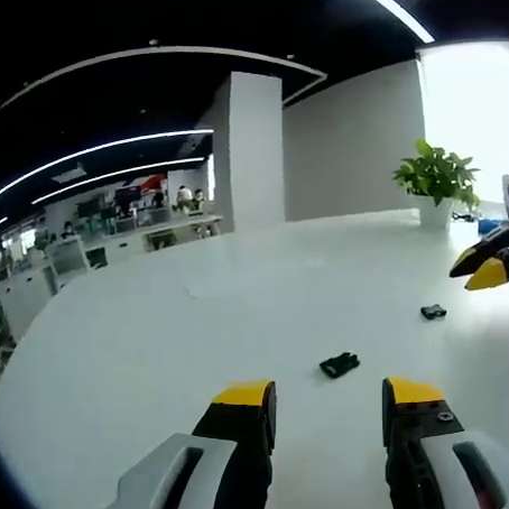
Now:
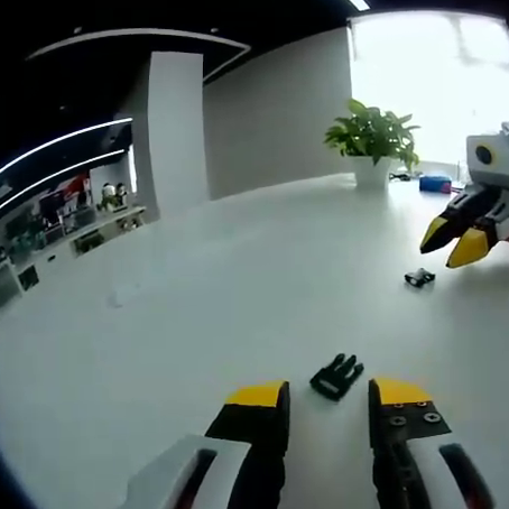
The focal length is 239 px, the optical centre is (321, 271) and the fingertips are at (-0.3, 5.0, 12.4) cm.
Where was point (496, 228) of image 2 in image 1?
out of view
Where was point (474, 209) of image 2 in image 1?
[503, 241]
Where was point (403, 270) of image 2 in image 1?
[426, 303]
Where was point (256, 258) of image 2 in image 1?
[309, 278]
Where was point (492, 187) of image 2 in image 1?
out of view
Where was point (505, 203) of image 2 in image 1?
out of view
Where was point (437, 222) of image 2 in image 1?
[468, 252]
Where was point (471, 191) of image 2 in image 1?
[505, 226]
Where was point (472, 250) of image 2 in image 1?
[490, 277]
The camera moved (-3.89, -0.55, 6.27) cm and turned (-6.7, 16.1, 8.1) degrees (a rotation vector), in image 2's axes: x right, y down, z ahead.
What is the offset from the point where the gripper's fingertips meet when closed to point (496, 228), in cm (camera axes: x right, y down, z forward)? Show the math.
Same point in image 1: out of view, so can't triangulate
Estimated depth ≈ 17.9 cm
Right of the camera ≈ 16.6 cm
Down from the camera ≈ -4.1 cm
Offset = (right, down, depth) - fingertips = (16.6, -4.1, 17.9) - (-0.3, 5.0, 12.4) = (16.9, -9.1, 5.5) cm
Is that point where the fingertips would close? no
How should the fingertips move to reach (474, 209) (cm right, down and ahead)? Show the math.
Same point in image 1: (503, 241)
Lens distortion: too large to triangulate
Estimated depth ≈ 22.6 cm
Right of the camera ≈ 17.7 cm
Down from the camera ≈ -7.2 cm
Offset = (right, down, depth) - fingertips = (17.7, -7.2, 22.6) - (-0.3, 5.0, 12.4) = (18.0, -12.2, 10.2) cm
Is that point where the fingertips would close? no
